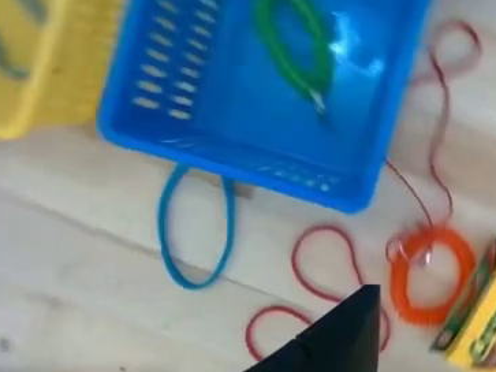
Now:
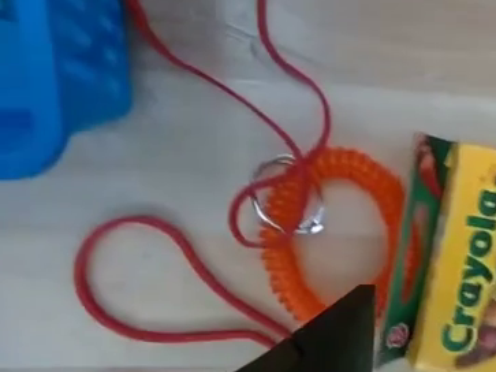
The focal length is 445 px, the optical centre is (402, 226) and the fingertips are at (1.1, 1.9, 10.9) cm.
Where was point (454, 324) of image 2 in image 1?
[478, 342]
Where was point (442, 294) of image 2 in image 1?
[477, 322]
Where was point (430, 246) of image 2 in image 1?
[478, 295]
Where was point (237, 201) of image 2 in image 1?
[392, 239]
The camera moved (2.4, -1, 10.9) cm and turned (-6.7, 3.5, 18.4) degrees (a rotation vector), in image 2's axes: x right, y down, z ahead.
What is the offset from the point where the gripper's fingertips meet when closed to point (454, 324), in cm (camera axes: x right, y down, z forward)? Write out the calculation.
Same point in image 1: (478, 342)
Lens distortion: small
Corrected for the turn = (478, 342) rotated by (6.7, -3.5, -18.4) degrees = (473, 263)
Shift in y = 263 - 324 = -61 px
Pixels from centre = 263 - 226 = 37 px
Depth = (focal length · move down - pixels from centre · move ahead) / shift = (445 · (-1) - 37 · 10.9) / (-61) = (-445 - 403.3) / (-61) = -848.3 / (-61) = 13.9 cm
Right of the camera = (x - centre x) · depth / focal length = (454 - 402) · 13.9 / 445 = 1.6 cm
Down from the camera = (y - centre y) · depth / focal length = (324 - 226) · 13.9 / 445 = 3.1 cm
From the fingertips = (right, down, depth) - fingertips = (1.6, 3.1, 13.9) - (1.1, 1.9, 10.9) = (0.5, 1.2, 3.0) cm
Would the fingertips close on that exact spot? no
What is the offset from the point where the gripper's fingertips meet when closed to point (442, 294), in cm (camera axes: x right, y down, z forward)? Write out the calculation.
Same point in image 1: (477, 322)
Lens distortion: small
Corrected for the turn = (477, 322) rotated by (6.7, -3.5, -18.4) degrees = (466, 245)
Shift in y = 245 - 294 = -49 px
Pixels from centre = 245 - 226 = 19 px
Depth = (focal length · move down - pixels from centre · move ahead) / shift = (445 · (-1) - 19 · 10.9) / (-49) = (-445 - 207.1) / (-49) = -652.1 / (-49) = 13.3 cm
Right of the camera = (x - centre x) · depth / focal length = (442 - 402) · 13.3 / 445 = 1.2 cm
Down from the camera = (y - centre y) · depth / focal length = (294 - 226) · 13.3 / 445 = 2.0 cm
From the fingertips = (right, down, depth) - fingertips = (1.2, 2.0, 13.3) - (1.1, 1.9, 10.9) = (0.1, 0.1, 2.4) cm
Would the fingertips close on that exact spot? no
